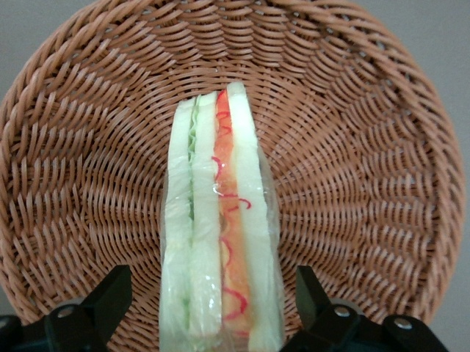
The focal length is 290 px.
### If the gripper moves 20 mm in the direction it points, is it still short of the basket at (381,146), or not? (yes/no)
yes

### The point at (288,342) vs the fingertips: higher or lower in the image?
lower

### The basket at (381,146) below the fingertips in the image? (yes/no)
no

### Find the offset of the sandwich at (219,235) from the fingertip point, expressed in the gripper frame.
5 mm to the right, then 35 mm up, then 37 mm back

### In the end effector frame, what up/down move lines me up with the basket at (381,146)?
69 mm up

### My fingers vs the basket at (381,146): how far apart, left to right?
109 mm to the right

